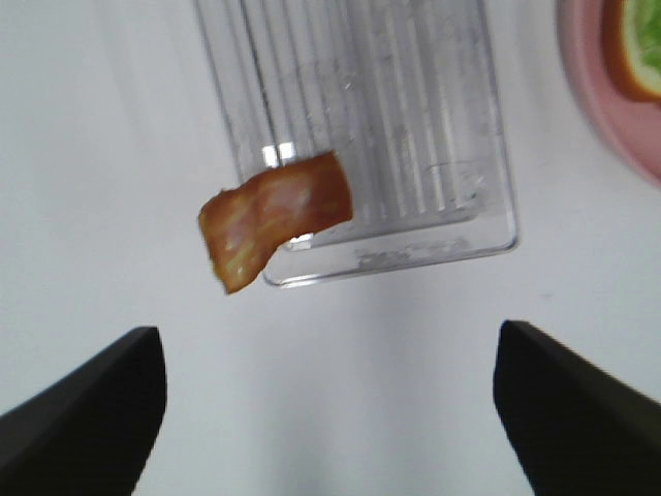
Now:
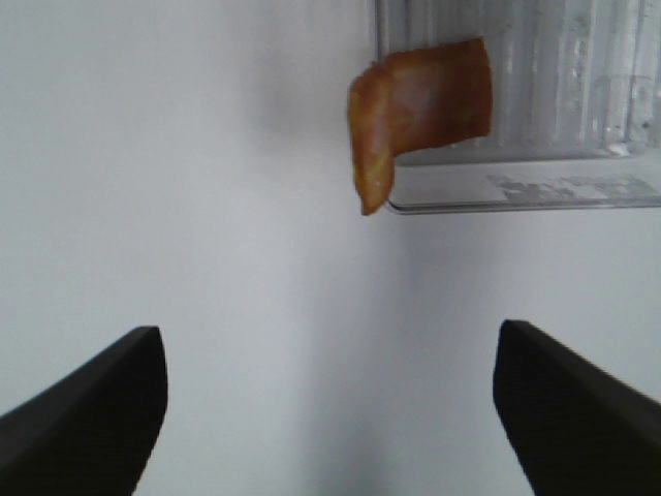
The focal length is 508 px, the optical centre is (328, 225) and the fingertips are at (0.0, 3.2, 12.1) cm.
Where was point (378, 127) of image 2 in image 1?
[234, 230]
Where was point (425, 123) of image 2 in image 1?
[302, 216]
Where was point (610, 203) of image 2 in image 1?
[432, 260]
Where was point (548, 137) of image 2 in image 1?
[399, 215]
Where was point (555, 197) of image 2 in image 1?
[393, 261]
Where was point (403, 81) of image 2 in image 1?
[277, 189]
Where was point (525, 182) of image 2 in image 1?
[379, 252]
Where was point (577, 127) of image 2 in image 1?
[418, 205]
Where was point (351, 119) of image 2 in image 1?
[203, 230]
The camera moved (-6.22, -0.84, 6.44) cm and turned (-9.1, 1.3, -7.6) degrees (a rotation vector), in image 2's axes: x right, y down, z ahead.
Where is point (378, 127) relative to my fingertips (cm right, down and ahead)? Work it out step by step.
Match in image 1: (234, 230)
Lens distortion: small
With the camera's turn undone = (234, 230) rotated by (9.1, -1.3, 7.6) degrees = (226, 135)
Disparity in x = 226 − 378 = -152 px
Pixels from centre = 226 − 328 = -102 px
Depth = (focal length × move right − pixels from centre × move ahead) ÷ disparity = (508 × (-6.22) − (-102) × 6.44) ÷ (-152) = (-3159.76 − (-656.88)) ÷ (-152) = -2502.88 ÷ (-152) = 16.5 cm
Right of the camera = (x − centre x) × depth ÷ focal length = (378 − 328) × 16.5 ÷ 508 = 1.6 cm
Down from the camera = (y − centre y) × depth ÷ focal length = (127 − 225) × 16.5 ÷ 508 = -3.2 cm
Offset = (right, down, depth) − fingertips = (1.6, -3.2, 16.5) − (0.0, 3.2, 12.1) = (1.6, -6.4, 4.4) cm
Between the fingers? no
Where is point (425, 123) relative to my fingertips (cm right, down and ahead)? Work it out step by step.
Match in image 1: (302, 216)
Lens distortion: small
With the camera's turn undone = (302, 216) rotated by (9.1, -1.3, 7.6) degrees = (297, 130)
Disparity in x = 297 − 425 = -128 px
Pixels from centre = 297 − 328 = -31 px
Depth = (focal length × move right − pixels from centre × move ahead) ÷ disparity = (508 × (-6.22) − (-31) × 6.44) ÷ (-128) = (-3159.76 − (-199.64)) ÷ (-128) = -2960.12 ÷ (-128) = 23.1 cm
Right of the camera = (x − centre x) × depth ÷ focal length = (425 − 328) × 23.1 ÷ 508 = 4.4 cm
Down from the camera = (y − centre y) × depth ÷ focal length = (123 − 225) × 23.1 ÷ 508 = -4.6 cm
Offset = (right, down, depth) − fingertips = (4.4, -4.6, 23.1) − (0.0, 3.2, 12.1) = (4.4, -7.8, 11.0) cm
Between the fingers? no
